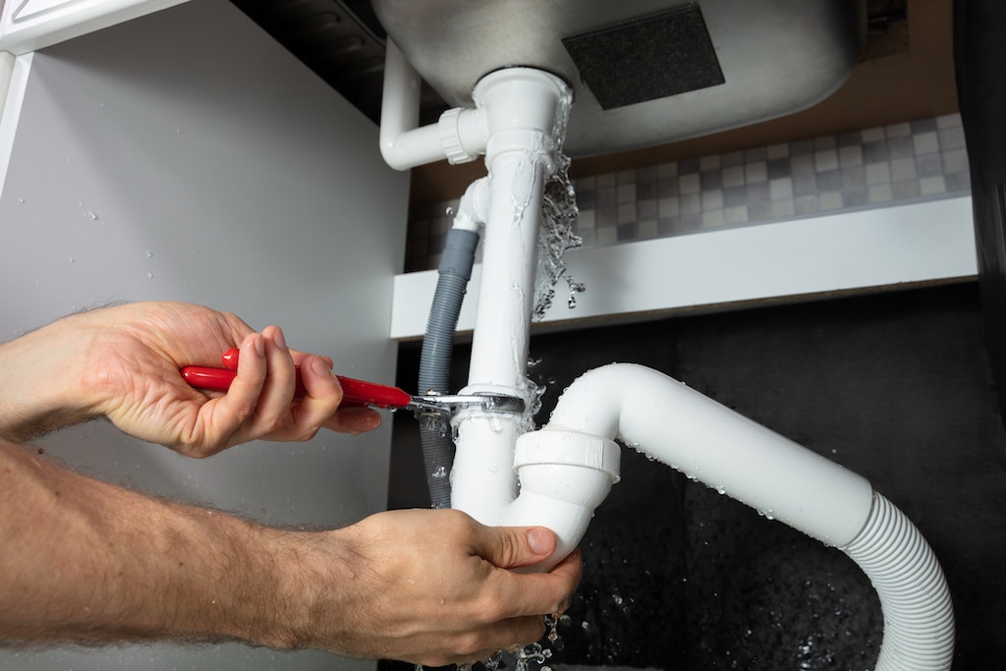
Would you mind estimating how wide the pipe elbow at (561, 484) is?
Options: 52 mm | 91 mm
52 mm
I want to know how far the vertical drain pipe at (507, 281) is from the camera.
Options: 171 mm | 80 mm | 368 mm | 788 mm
788 mm
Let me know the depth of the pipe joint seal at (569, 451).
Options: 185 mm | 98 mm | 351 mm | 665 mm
665 mm
